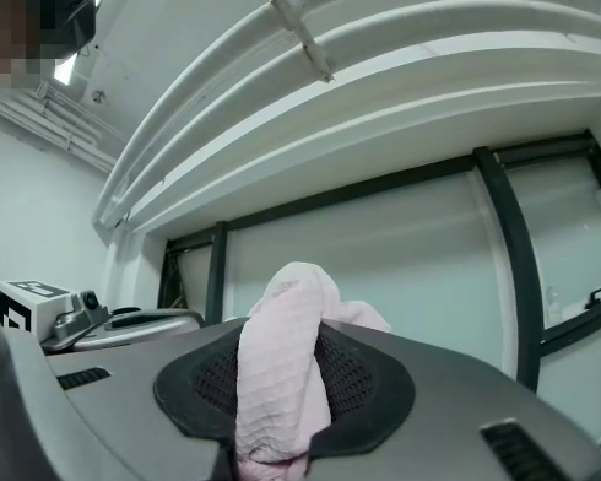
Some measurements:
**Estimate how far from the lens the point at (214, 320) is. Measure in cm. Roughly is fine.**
113 cm

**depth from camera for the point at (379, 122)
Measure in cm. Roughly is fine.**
64 cm

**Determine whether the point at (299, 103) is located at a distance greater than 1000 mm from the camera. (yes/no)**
no

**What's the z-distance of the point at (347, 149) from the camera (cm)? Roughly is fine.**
69 cm

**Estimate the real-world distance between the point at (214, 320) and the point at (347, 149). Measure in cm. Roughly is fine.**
128 cm

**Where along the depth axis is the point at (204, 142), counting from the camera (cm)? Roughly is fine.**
82 cm

